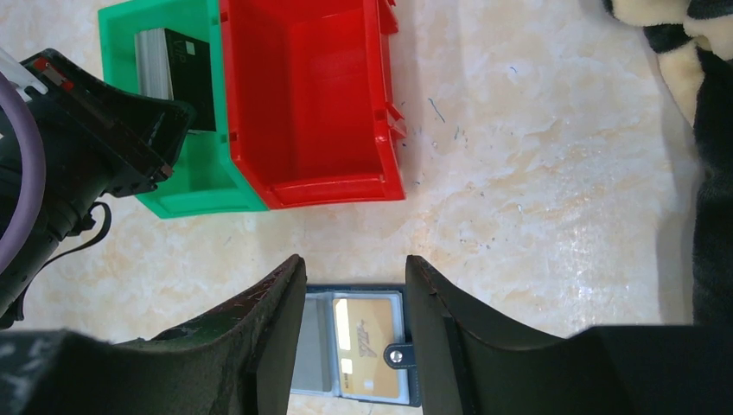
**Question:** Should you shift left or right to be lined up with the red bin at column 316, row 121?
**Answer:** left

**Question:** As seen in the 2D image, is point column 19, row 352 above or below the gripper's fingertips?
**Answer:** below

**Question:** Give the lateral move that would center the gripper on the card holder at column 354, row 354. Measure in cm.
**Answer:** left by 0.6

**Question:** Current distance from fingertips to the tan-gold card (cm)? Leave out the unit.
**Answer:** 18.9

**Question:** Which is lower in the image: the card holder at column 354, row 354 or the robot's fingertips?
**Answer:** the card holder at column 354, row 354

